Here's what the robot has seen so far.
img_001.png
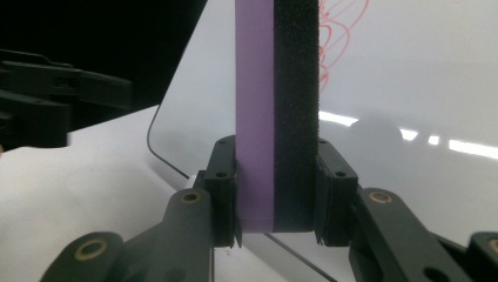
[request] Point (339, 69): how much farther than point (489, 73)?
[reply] 2.2 inches
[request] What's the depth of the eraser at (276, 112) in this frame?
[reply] 3.3 inches
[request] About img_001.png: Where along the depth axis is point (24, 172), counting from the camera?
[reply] 13.7 inches
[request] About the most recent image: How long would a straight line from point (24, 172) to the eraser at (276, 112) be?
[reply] 16.4 inches
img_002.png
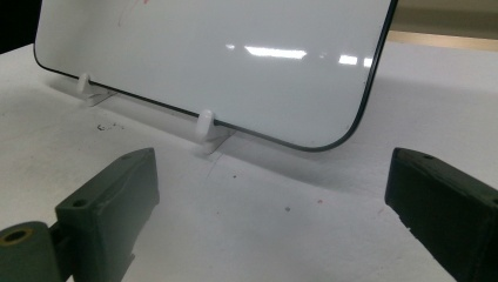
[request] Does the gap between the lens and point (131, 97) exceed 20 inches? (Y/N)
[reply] N
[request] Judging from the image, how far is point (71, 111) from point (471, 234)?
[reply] 13.3 inches
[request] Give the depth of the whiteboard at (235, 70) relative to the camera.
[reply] 7.4 inches
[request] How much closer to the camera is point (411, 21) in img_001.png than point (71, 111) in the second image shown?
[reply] 4.0 inches
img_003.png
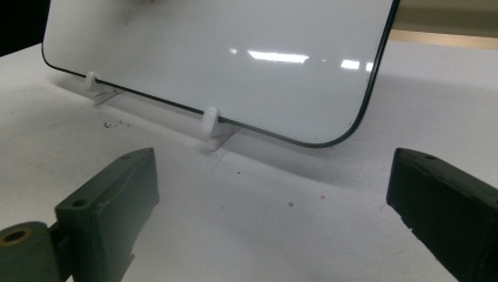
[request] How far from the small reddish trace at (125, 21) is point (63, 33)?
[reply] 4.6 inches
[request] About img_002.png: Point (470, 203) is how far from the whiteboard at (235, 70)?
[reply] 6.1 inches
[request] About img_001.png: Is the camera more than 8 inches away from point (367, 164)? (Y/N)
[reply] N
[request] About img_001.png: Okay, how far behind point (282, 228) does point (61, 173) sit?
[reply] 9.9 inches
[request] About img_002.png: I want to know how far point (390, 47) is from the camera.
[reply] 12.5 inches
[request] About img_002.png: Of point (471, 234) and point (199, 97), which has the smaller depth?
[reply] point (471, 234)
